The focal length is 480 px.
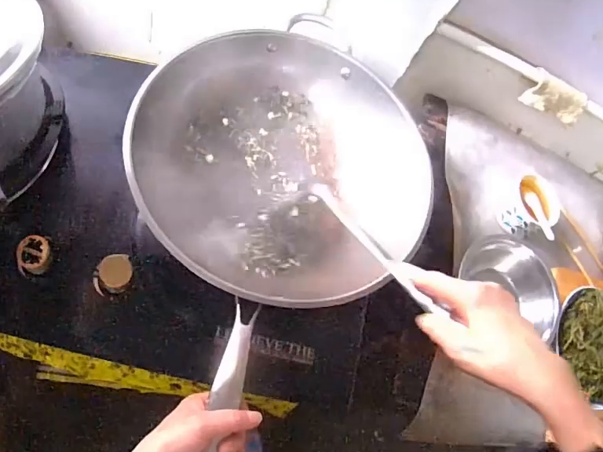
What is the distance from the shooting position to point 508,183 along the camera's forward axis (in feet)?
2.44

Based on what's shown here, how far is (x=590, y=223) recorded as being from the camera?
0.78 meters

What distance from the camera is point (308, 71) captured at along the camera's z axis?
0.62m

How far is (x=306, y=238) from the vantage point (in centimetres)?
58.8

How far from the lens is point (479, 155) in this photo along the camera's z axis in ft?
2.43

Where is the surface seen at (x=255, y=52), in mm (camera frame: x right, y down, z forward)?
(-53, -223, 588)

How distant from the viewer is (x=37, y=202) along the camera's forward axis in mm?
576

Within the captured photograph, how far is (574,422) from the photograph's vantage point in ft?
0.92

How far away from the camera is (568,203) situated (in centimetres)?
78.3

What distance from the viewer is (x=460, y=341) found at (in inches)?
13.48
